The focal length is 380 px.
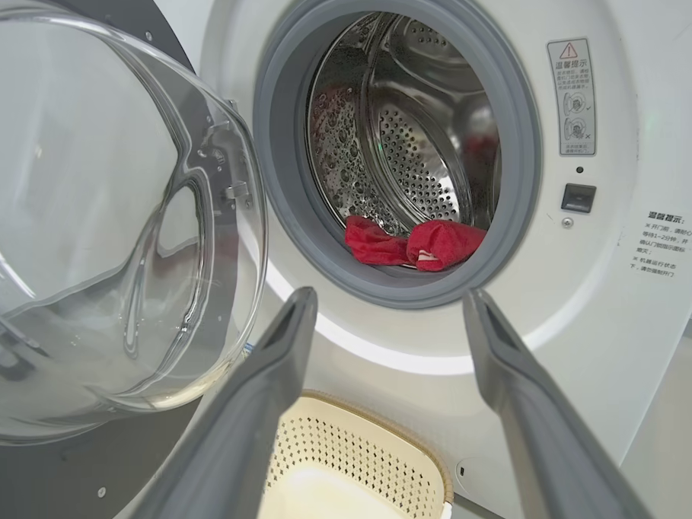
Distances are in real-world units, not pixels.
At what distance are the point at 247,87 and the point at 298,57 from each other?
67 millimetres

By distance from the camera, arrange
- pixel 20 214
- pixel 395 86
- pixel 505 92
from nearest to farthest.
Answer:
1. pixel 20 214
2. pixel 505 92
3. pixel 395 86

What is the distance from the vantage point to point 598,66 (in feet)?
0.78

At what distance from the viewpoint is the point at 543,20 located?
247mm

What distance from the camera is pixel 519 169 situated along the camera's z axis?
0.29 metres

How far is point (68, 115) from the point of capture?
0.768 feet

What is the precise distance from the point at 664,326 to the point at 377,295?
27.0 cm

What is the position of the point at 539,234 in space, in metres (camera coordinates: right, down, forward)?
(0.160, -0.021, 0.303)

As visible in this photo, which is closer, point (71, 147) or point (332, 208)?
point (71, 147)

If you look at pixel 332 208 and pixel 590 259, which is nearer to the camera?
pixel 590 259

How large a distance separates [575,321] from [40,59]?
400 mm

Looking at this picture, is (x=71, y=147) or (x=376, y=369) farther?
(x=376, y=369)

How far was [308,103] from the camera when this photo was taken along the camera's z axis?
481 millimetres

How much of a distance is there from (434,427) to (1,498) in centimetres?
39.7

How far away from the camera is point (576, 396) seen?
0.32 meters

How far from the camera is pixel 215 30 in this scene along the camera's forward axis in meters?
0.41

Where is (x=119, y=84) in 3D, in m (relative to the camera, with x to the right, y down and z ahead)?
(-0.145, -0.112, 0.258)

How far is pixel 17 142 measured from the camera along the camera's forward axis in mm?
212

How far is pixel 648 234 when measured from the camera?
24.1 centimetres

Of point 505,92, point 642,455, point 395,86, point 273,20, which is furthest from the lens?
point 395,86

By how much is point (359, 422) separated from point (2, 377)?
1.266ft

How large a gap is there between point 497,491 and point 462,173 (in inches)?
20.38

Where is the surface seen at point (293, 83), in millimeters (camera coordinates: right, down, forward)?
(-57, -192, 432)
